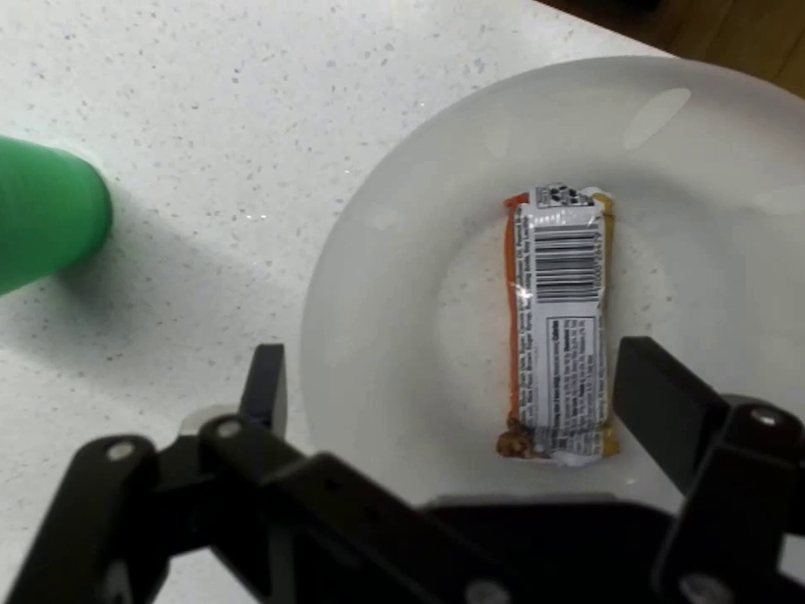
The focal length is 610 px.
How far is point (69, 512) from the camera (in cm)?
9.0
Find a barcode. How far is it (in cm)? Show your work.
Location: (567, 244)
Endpoints: (567, 226), (569, 301)
Size in pixels = √((569 − 567)² + (301 − 226)²) = 75 px
Actual size ≈ 3.2 cm
Distance = focal length × actual size ÷ size in pixels = 610 × 3.2 ÷ 75 = 26.0 cm
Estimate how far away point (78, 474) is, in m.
0.100
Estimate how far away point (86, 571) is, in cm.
7.9
